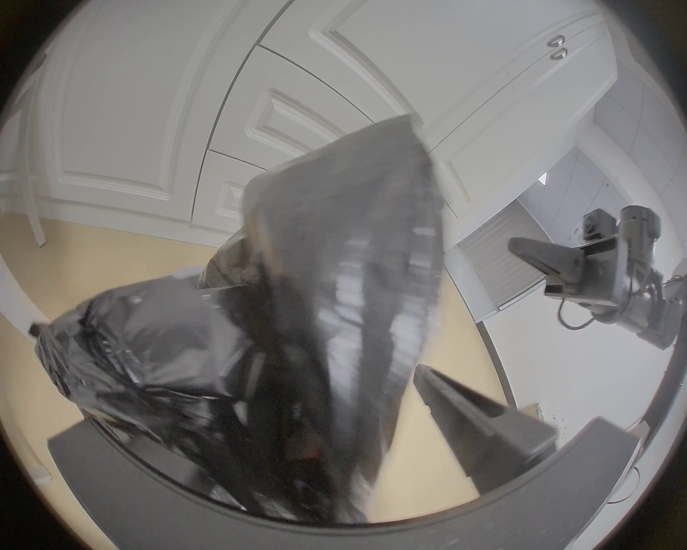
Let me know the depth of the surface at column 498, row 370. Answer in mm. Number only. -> 1444
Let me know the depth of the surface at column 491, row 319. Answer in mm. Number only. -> 1660
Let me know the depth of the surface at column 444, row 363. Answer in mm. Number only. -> 890
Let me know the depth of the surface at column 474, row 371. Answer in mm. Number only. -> 1109
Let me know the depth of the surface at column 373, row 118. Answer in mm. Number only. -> 272
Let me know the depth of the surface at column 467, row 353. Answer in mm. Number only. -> 1200
